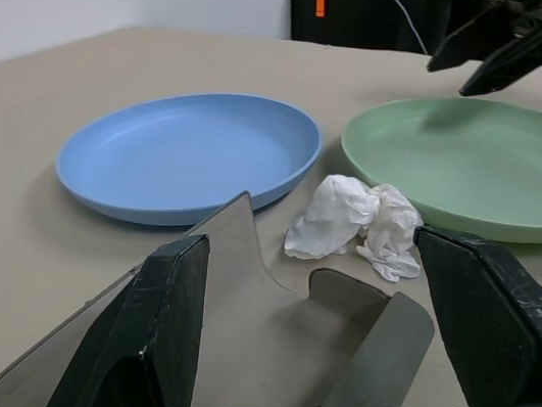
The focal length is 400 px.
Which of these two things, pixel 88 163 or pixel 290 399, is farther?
pixel 88 163

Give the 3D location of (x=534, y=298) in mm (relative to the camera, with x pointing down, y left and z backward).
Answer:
(16, -43, -65)

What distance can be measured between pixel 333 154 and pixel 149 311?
0.270 meters

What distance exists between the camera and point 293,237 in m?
0.228

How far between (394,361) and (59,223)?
8.32 inches

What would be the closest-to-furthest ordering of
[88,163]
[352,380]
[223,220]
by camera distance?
[352,380], [223,220], [88,163]

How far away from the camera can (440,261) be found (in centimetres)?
9.1

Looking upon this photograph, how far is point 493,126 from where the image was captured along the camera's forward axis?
34.3 cm

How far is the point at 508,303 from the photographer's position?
65mm

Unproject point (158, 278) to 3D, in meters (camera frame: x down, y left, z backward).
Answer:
(0.014, 0.020, -0.074)

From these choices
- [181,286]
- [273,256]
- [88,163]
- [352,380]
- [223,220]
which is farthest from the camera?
[88,163]

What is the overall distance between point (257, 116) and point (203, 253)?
282 millimetres

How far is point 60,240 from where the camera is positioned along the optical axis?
0.237 meters

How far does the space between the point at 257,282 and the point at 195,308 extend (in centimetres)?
11.5

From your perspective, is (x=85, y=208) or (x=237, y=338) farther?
(x=85, y=208)

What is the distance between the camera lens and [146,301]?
69 millimetres

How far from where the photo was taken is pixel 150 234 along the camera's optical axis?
24.0 centimetres

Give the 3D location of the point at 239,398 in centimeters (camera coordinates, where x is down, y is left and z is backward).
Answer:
(7.4, 1.2, -15.4)

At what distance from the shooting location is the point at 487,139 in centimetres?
33.5

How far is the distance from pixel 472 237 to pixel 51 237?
0.231 metres

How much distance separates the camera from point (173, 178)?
0.292 m

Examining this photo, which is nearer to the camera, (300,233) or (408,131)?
(300,233)

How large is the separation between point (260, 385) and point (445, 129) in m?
0.281
